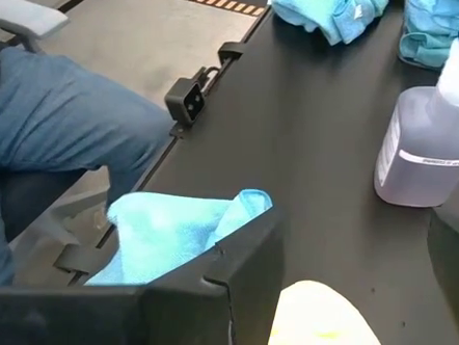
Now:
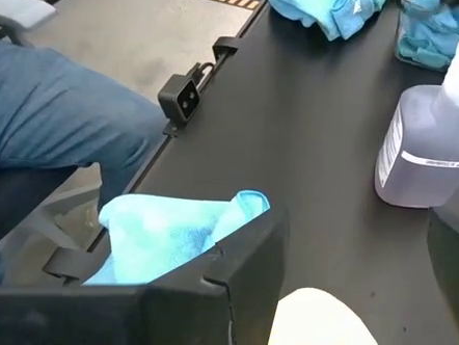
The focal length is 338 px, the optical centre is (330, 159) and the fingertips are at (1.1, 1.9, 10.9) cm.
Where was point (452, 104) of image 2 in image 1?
[446, 104]
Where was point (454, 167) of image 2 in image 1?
[450, 166]
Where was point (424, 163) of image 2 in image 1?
[421, 162]
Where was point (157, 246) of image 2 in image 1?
[163, 242]
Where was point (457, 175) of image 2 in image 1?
[454, 173]
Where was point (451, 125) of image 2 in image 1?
[446, 124]
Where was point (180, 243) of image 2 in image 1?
[185, 239]
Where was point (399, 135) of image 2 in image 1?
[396, 135]
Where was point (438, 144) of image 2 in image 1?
[434, 143]
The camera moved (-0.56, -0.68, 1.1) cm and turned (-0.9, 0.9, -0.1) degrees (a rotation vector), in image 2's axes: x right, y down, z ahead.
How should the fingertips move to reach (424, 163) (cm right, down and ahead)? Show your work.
In image 1: (421, 162)
Lens distortion: small
With the camera's turn undone = (421, 162) rotated by (0.9, -0.9, 0.1) degrees = (415, 157)
Disparity in x = 415 − 424 = -9 px, too small to triangulate
Estimated depth ≈ 33.0 cm
Right of the camera = (x − centre x) × depth ÷ focal length = (424 − 330) × 33.0 ÷ 338 = 9.2 cm
Down from the camera = (y − centre y) × depth ÷ focal length = (163 − 159) × 33.0 ÷ 338 = 0.4 cm
From the fingertips = (right, down, depth) − fingertips = (9.2, 0.4, 33.0) − (1.1, 1.9, 10.9) = (8.1, -1.5, 22.1) cm
Is that point where the fingertips would close? no
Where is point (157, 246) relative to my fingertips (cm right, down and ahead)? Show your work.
In image 1: (163, 242)
Lens distortion: small
With the camera's turn undone = (163, 242) rotated by (0.9, -0.9, 0.1) degrees = (157, 237)
Disparity in y = 237 − 246 = -9 px, too small to triangulate
Estimated depth ≈ 30.5 cm
Right of the camera ≈ -15.8 cm
Down from the camera ≈ 8.0 cm
From the fingertips = (right, down, depth) − fingertips = (-15.8, 8.0, 30.5) − (1.1, 1.9, 10.9) = (-16.9, 6.1, 19.6) cm
Is that point where the fingertips would close? no
